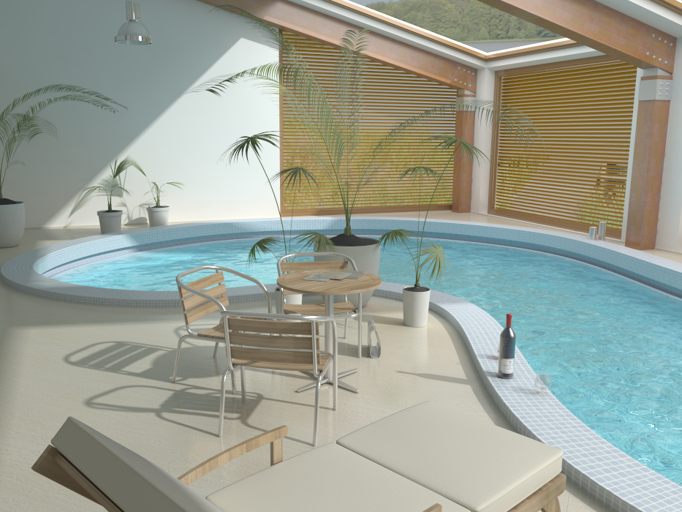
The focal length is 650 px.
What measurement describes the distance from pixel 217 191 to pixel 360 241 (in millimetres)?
6903

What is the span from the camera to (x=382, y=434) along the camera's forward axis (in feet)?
8.88

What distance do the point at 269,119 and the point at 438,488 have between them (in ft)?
36.3

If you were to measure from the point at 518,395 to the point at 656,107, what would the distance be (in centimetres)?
704

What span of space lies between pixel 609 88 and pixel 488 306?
585 centimetres

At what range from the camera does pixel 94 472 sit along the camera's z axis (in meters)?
1.64

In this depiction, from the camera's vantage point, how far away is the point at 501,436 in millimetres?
2704

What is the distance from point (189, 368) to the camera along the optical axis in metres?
4.68

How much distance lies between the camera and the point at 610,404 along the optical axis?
4762 mm

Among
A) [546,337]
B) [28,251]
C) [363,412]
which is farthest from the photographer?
[28,251]

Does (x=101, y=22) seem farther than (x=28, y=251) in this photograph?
Yes

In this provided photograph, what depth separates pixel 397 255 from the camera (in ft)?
34.8

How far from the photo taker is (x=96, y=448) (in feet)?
5.54

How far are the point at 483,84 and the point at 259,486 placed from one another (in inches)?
499

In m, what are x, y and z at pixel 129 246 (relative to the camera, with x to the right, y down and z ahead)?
(-3.46, -0.15, 10.57)

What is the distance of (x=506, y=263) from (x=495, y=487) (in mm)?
7979

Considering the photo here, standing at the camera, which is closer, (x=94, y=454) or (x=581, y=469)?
(x=94, y=454)

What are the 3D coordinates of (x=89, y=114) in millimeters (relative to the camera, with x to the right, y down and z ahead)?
(-4445, -2499, 11430)

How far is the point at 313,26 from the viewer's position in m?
12.4

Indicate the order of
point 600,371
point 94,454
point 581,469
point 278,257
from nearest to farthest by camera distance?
point 94,454 < point 581,469 < point 600,371 < point 278,257

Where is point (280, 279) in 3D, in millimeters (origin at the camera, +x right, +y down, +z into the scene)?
(-405, 154, 4322)

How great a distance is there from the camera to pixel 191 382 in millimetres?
4415

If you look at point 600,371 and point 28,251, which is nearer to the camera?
point 600,371
